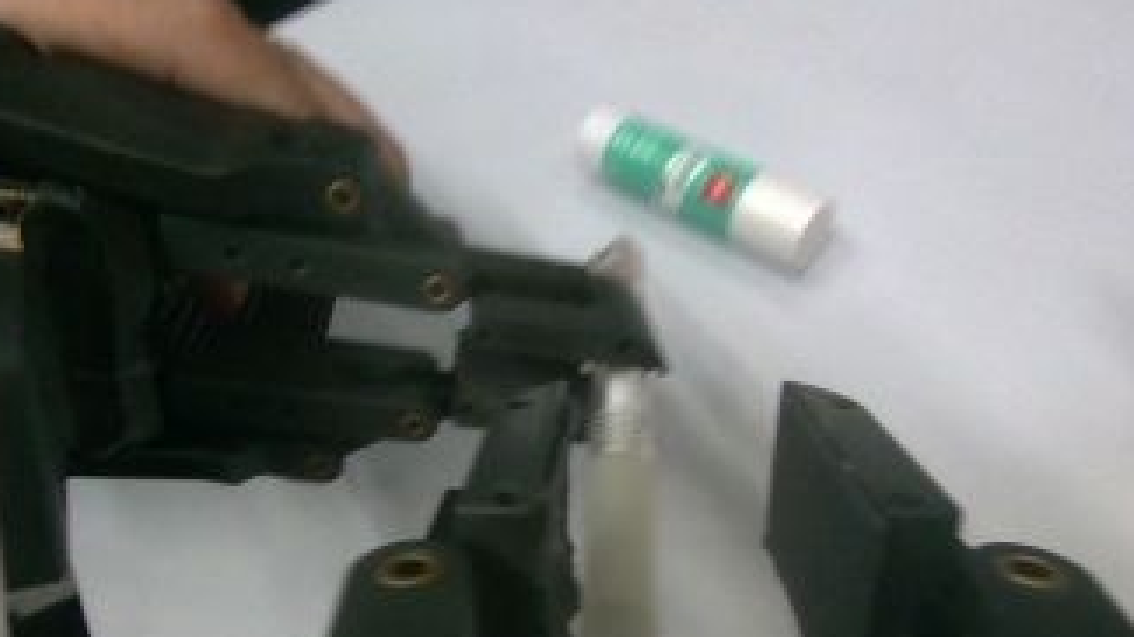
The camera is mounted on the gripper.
For the glue stick at column 719, row 190, is its width over 1 cm?
Yes.
What does the glue stick at column 719, row 190 measure lengthwise? A rough figure will do.
10 cm.
What's the depth to the glue stick at column 719, row 190? A rough figure will do.
25 cm.
